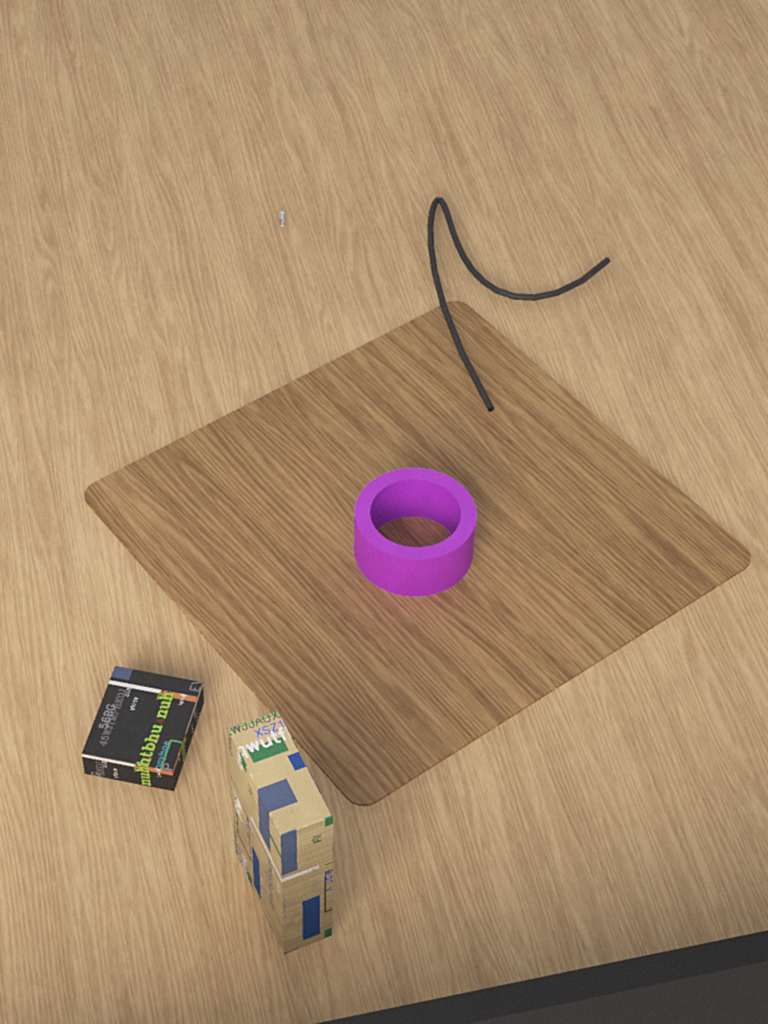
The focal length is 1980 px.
I need the width of the roll of tape. Report lengths in meters.
Answer:
0.10 m
distance camera the box at x=281, y=831
Report lengths in meters.
Answer:
1.31 m
